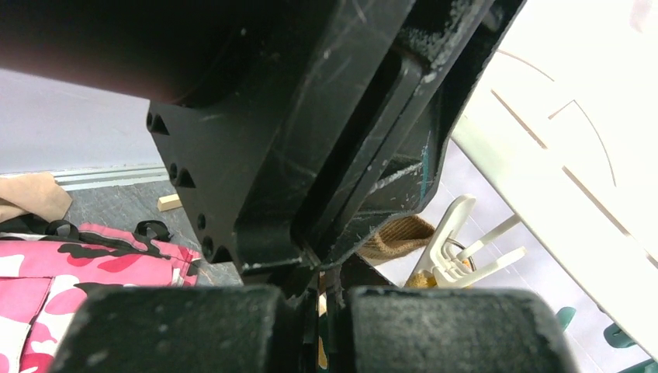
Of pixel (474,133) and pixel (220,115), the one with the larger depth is pixel (474,133).
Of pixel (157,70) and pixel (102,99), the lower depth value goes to pixel (157,70).
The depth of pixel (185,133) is 0.063 m.
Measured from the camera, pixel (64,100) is 0.482 m away.
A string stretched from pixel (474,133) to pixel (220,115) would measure 0.082 m.
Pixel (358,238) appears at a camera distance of 0.089 m.
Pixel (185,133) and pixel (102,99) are 0.562 m apart.
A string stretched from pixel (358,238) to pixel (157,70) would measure 0.062 m.
